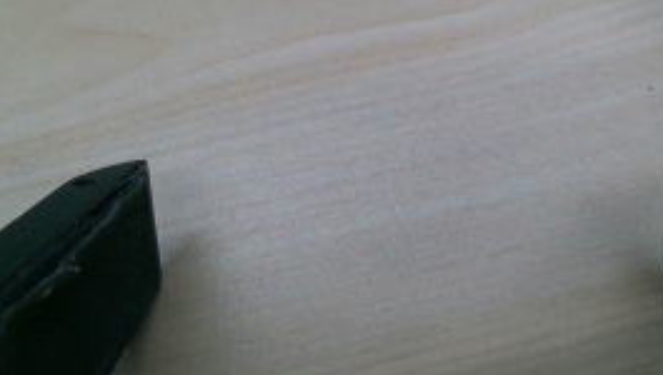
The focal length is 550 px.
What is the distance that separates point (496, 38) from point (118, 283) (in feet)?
0.298

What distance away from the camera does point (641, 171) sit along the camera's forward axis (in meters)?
0.104

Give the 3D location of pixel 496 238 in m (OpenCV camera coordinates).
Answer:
(0.031, 0.010, 0.101)

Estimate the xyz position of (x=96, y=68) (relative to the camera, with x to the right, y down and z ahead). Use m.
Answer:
(-0.052, -0.026, 0.121)

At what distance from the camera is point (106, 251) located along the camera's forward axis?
0.076 meters

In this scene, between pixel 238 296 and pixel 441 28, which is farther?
pixel 441 28

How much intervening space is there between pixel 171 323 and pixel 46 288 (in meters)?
0.036

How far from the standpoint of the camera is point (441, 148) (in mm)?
109

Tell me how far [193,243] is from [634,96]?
95 millimetres

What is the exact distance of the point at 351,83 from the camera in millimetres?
116

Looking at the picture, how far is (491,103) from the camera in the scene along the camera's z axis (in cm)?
11.2

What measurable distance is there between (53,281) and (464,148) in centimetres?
7.5

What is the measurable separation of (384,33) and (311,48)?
0.017 m

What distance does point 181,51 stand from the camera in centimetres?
12.2

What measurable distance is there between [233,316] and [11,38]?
84 mm

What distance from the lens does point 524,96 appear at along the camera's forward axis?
112mm

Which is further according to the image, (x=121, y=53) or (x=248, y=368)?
(x=121, y=53)

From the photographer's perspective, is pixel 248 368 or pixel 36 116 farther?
pixel 36 116

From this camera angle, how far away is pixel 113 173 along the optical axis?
8.5cm

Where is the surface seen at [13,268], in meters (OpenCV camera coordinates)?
(-0.035, 0.009, 0.063)

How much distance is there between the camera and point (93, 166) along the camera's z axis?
11.2cm
